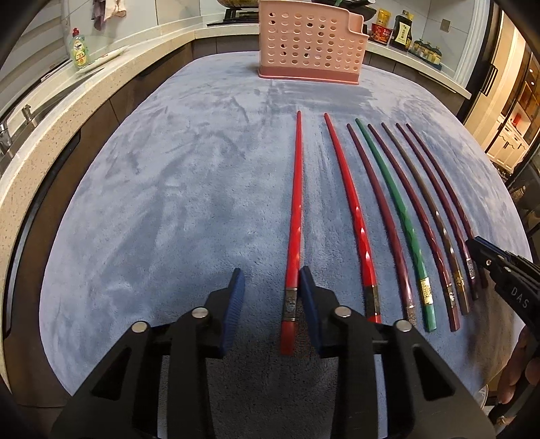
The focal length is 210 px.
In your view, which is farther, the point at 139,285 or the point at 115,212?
the point at 115,212

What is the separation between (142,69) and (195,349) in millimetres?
497

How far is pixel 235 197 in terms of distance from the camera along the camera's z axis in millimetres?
154

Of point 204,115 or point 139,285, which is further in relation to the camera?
point 204,115

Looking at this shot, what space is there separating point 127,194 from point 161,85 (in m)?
0.28

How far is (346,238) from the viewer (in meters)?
0.14

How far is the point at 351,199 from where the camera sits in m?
0.15

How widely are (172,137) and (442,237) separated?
0.28 metres

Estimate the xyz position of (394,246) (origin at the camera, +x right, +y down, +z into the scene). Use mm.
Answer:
(90, 20, 132)

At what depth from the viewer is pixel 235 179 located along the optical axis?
16.3cm

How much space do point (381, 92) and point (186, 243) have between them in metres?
0.40

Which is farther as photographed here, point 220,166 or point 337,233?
point 220,166

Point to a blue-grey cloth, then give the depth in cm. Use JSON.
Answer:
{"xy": [169, 202], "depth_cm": 15.0}

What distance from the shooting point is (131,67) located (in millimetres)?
253

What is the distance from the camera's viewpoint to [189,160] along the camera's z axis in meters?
0.17

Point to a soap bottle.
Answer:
[79,50]

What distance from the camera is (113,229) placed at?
0.443ft

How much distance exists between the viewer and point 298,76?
285mm

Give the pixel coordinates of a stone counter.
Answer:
[50, 128]

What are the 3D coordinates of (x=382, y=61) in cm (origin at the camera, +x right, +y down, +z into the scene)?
(44.6, -62.9, 55.9)
